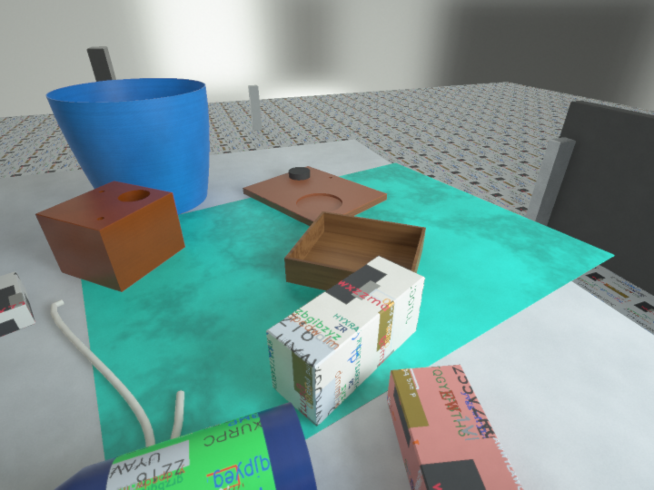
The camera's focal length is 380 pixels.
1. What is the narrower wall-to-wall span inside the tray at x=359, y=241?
approx. 8 cm
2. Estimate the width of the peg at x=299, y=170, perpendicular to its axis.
approx. 3 cm
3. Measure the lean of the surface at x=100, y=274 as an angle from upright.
approx. 0 degrees
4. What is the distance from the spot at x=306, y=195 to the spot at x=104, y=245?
approx. 22 cm
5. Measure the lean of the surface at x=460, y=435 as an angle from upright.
approx. 90 degrees
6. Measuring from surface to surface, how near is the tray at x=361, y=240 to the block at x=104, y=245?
approx. 11 cm
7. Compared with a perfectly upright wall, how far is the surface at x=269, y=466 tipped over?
approx. 62 degrees
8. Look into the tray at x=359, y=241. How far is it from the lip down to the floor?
approx. 2 cm
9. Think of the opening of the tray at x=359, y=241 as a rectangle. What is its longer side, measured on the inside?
approx. 9 cm
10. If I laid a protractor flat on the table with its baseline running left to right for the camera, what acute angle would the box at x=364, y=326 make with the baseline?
approx. 47 degrees
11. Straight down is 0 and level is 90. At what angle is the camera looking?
approx. 58 degrees
